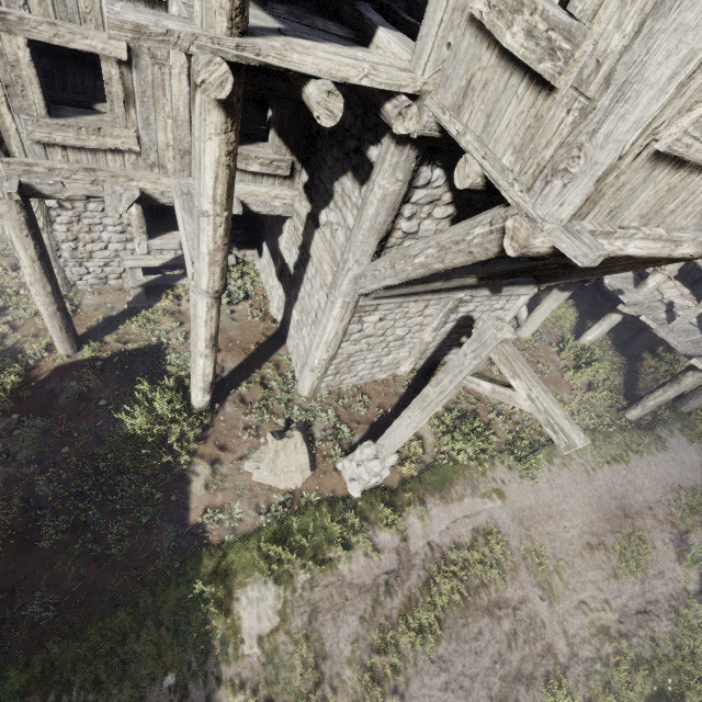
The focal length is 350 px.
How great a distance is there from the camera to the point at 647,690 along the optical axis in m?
6.15

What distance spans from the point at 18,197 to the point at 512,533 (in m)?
10.3

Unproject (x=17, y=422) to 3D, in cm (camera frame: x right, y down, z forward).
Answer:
(-666, 143, 700)

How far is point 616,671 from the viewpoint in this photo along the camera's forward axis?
6105 millimetres

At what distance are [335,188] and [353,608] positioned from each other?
697 centimetres

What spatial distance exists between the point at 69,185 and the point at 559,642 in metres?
11.2

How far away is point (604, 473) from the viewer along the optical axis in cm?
863

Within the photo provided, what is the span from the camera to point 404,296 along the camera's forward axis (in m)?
6.52

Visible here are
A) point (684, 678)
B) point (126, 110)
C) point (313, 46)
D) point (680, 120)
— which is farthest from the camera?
point (684, 678)

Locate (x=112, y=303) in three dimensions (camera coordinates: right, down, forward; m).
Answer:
(-6.28, -1.26, 9.23)

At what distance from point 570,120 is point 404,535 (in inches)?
256

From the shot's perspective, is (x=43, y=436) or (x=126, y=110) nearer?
(x=126, y=110)

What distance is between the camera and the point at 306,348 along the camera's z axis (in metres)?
7.68

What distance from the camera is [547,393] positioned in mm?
3596

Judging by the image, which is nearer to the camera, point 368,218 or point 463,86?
point 463,86

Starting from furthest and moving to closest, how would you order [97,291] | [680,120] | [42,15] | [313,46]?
[97,291] > [42,15] > [313,46] > [680,120]

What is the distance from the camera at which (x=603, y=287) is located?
10562 mm

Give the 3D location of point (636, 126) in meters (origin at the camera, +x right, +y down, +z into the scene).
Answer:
(1.90, -1.49, 2.33)

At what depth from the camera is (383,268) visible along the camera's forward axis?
16.2 ft

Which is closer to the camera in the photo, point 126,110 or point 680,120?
point 680,120

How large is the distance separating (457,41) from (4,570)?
9.63 meters

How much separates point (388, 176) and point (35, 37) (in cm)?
450

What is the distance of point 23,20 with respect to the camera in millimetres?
4039
